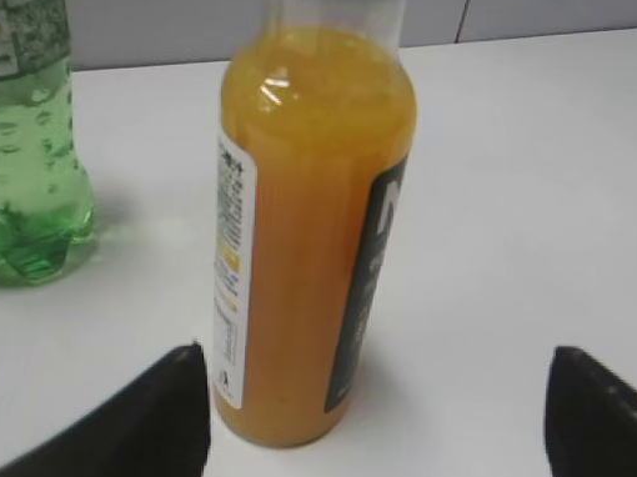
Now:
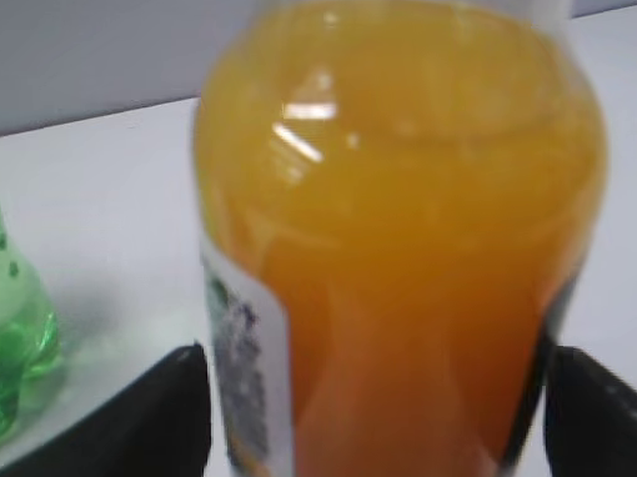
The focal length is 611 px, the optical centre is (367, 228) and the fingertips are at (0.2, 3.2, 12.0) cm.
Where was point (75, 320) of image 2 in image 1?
[105, 212]
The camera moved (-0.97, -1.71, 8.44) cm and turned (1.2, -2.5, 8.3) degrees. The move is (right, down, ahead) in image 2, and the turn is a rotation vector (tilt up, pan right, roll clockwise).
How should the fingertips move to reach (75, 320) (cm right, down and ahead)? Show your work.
In image 1: (105, 212)
Lens distortion: small
Without the rotation = (105, 212) rotated by (-1.2, 2.5, -8.3) degrees = (137, 260)
Disparity in x = 137 - 75 = 62 px
Pixels from centre = 137 - 367 = -230 px
Depth = (focal length × move right - pixels from centre × move ahead) / disparity = (611 × (-0.97) - (-230) × 8.44) / 62 = (-592.67 - (-1941.2)) / 62 = 1348.53 / 62 = 21.8 cm
Right of the camera = (x - centre x) × depth / focal length = (75 - 367) × 21.8 / 611 = -10.4 cm
Down from the camera = (y - centre y) × depth / focal length = (320 - 228) × 21.8 / 611 = 3.3 cm
Offset = (right, down, depth) - fingertips = (-10.4, 3.3, 21.8) - (0.2, 3.2, 12.0) = (-10.6, 0.1, 9.8) cm
Between the fingers? no
